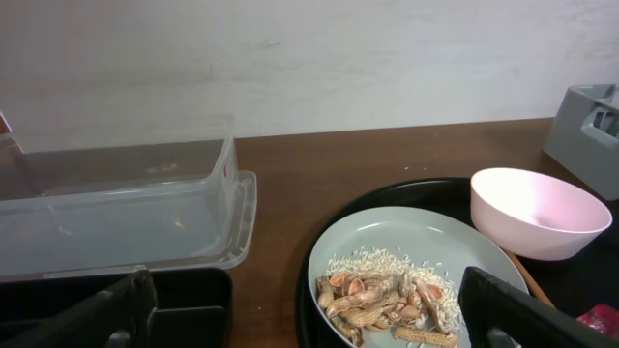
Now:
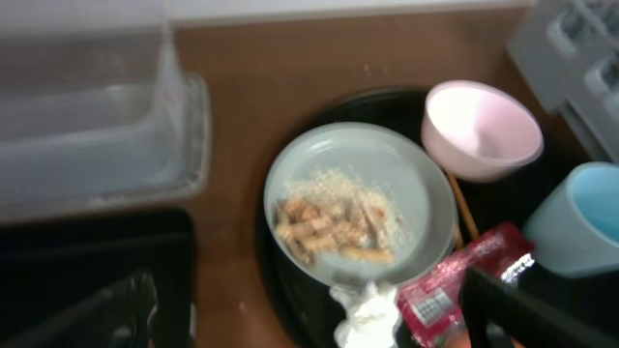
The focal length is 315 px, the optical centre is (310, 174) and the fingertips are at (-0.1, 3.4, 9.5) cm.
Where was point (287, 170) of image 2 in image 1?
[331, 247]
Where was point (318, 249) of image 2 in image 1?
[367, 328]
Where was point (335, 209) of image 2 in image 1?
[384, 285]
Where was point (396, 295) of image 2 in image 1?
out of view
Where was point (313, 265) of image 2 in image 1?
[362, 345]
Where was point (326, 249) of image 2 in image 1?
[376, 330]
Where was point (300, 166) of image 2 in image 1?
[345, 245]
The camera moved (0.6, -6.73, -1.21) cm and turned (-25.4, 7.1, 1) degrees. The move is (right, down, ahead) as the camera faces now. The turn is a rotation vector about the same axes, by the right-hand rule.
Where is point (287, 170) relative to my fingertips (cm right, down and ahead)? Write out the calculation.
Match in image 1: (331, 247)
Lens distortion: small
Without the rotation = (331, 247) rotated by (25.4, -7.1, -1) degrees = (291, 105)
Disparity in y = 105 - 170 = -65 px
Pixels from centre = 105 - 174 = -69 px
Depth = (focal length × move down - pixels from centre × move ahead) / disparity = (315 × (-6.73) - (-69) × (-1.21)) / (-65) = (-2119.95 - 83.49) / (-65) = -2203.44 / (-65) = 33.9 cm
Right of the camera = (x - centre x) × depth / focal length = (287 - 310) × 33.9 / 315 = -2.5 cm
Down from the camera = (y - centre y) × depth / focal length = (170 - 174) × 33.9 / 315 = -0.4 cm
From the fingertips = (right, down, depth) - fingertips = (-2.5, -0.4, 33.9) - (-0.1, 3.4, 9.5) = (-2.4, -3.8, 24.4) cm
Would closing now pinch that exact spot? no
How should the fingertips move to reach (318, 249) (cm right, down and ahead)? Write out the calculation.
Match in image 1: (367, 328)
Lens distortion: small
Without the rotation = (367, 328) rotated by (25.4, -7.1, -1) degrees = (324, 176)
Disparity in y = 176 - 249 = -73 px
Pixels from centre = 176 - 174 = 2 px
Depth = (focal length × move down - pixels from centre × move ahead) / disparity = (315 × (-6.73) - 2 × (-1.21)) / (-73) = (-2119.95 - (-2.42)) / (-73) = -2117.53 / (-73) = 29.0 cm
Right of the camera = (x - centre x) × depth / focal length = (318 - 310) × 29.0 / 315 = 0.7 cm
Down from the camera = (y - centre y) × depth / focal length = (249 - 174) × 29.0 / 315 = 6.9 cm
From the fingertips = (right, down, depth) - fingertips = (0.7, 6.9, 29.0) - (-0.1, 3.4, 9.5) = (0.8, 3.5, 19.5) cm
Would closing now pinch that exact spot? no
